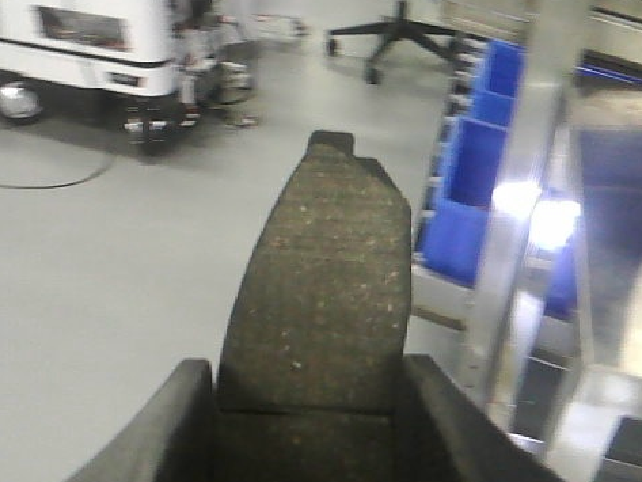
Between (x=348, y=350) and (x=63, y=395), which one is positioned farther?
(x=63, y=395)

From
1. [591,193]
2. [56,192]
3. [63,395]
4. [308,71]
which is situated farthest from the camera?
[308,71]

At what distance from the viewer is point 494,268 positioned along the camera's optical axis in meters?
1.06

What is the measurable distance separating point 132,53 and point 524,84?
55.53 inches

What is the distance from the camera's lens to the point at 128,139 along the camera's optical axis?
2.26 metres

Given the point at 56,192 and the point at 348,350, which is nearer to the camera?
the point at 348,350

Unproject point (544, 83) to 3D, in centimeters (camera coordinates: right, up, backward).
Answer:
(28.8, 20.3, -87.1)

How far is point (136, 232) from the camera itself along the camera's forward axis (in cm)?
186.8

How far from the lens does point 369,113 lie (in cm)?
255.4

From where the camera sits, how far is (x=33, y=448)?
1294 mm

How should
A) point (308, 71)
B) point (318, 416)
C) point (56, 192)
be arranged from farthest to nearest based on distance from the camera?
point (308, 71), point (56, 192), point (318, 416)

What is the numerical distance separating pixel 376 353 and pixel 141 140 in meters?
2.14

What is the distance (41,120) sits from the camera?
2.33m

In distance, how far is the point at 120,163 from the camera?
7.034 feet

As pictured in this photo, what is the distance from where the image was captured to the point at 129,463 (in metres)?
0.08

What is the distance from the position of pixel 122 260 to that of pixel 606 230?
4.648ft

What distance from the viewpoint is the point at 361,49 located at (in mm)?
3035

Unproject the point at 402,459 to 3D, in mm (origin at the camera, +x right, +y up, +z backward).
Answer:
(13, -34, -106)

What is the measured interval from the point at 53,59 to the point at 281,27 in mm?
1355

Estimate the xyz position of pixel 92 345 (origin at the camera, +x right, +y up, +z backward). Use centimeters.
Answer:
(-51.9, -23.8, -151.9)

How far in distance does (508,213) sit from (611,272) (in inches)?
18.90

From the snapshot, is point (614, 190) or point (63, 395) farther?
point (63, 395)

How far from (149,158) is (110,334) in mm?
805
